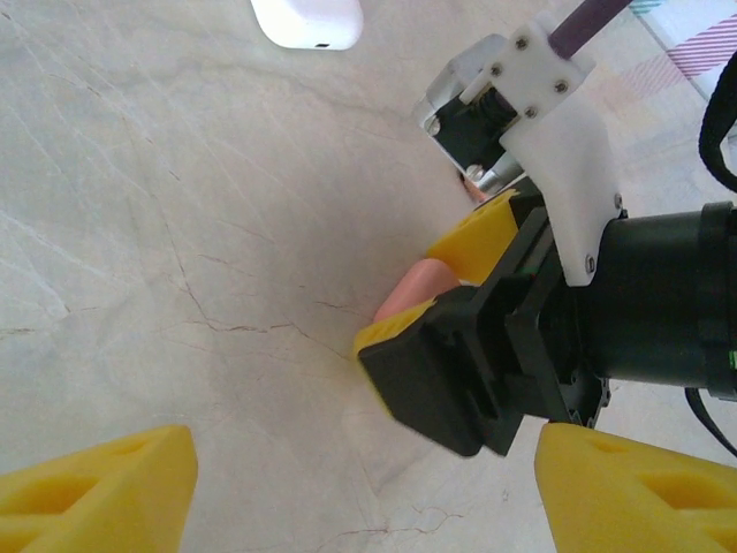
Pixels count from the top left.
Operator: need distance the spot at (557, 191) to the white case seen at (306, 17)
Give it in centimeters. No need to be exact. Return JSON.
Robot: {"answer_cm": 15}
Operator: need distance the spot at (652, 122) to the spot at (547, 196)
Give it in centimeters. No need to be exact. Return JSON.
Robot: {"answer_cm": 51}
Operator: need distance the spot at (498, 396) to the spot at (30, 396)
Give it in centimeters. No need to be exact. Return JSON.
Robot: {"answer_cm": 14}
Operator: need distance the spot at (648, 421) to the spot at (630, 320)
Give it in centimeters. No need to be exact. Return JSON.
Robot: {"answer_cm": 31}
Operator: Is the white case seen at (306, 17) less than 30cm out from the lens? Return JSON.
Robot: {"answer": true}
